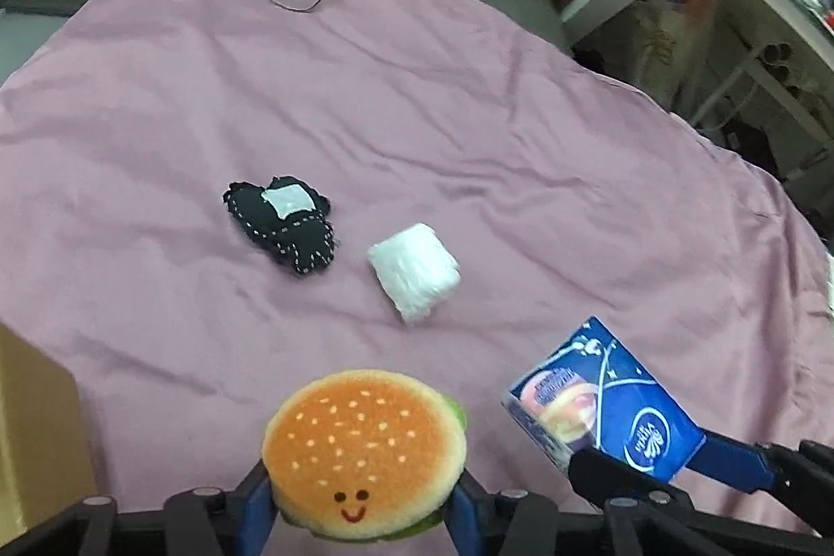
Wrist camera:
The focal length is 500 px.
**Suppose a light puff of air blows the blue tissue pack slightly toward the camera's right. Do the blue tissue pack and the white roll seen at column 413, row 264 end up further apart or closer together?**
further apart

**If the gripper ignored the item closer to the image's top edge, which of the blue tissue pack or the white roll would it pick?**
the blue tissue pack

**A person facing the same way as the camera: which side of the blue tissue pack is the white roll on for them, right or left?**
left

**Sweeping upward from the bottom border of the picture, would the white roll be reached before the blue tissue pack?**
no

